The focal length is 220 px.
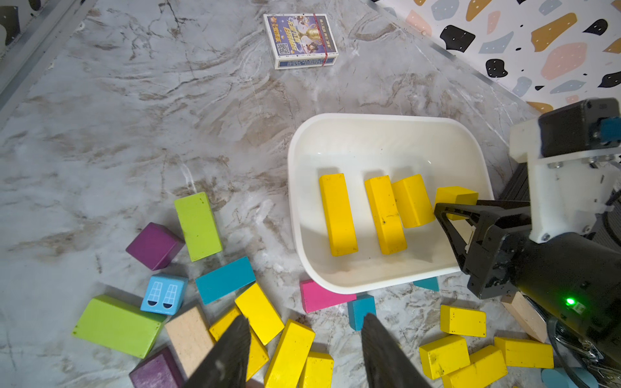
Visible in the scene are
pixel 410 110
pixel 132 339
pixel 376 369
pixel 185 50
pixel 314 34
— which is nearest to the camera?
pixel 376 369

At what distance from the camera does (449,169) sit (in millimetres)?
289

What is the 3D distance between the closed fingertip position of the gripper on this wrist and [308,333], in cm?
15.0

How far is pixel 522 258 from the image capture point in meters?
0.169

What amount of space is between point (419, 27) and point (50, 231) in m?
0.557

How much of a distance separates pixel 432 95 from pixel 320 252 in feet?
0.969

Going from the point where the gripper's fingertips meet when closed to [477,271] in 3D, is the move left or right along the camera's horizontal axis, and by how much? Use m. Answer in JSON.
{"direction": "right", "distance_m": 0.140}

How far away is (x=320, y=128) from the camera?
22.2 cm

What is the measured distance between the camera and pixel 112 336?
182 millimetres

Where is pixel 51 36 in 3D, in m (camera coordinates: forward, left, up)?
(0.221, 0.258, 0.157)

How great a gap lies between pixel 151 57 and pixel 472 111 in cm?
46.6

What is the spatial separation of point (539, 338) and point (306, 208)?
0.372 metres

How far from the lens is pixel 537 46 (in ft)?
1.175

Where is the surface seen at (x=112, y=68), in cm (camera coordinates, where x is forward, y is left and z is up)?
(22.9, 20.4, 13.2)

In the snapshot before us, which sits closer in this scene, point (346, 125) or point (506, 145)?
point (346, 125)

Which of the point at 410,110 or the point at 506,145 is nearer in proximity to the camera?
the point at 410,110

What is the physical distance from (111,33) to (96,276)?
23.7cm

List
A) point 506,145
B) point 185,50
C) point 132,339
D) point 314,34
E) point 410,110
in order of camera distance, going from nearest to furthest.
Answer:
point 132,339 → point 185,50 → point 314,34 → point 410,110 → point 506,145

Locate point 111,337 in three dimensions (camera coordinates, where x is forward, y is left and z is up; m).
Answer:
(0.182, 0.164, -0.106)

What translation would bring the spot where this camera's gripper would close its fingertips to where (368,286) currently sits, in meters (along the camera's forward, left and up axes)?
(0.103, -0.056, -0.021)

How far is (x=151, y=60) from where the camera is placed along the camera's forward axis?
240mm

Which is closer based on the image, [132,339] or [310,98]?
[132,339]

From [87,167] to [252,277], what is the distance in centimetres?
18.8

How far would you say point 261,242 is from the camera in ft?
0.787

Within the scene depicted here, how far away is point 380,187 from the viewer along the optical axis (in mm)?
268

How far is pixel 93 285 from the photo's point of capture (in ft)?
0.644

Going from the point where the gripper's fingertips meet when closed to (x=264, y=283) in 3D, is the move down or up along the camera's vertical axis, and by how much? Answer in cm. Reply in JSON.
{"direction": "down", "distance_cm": 3.2}
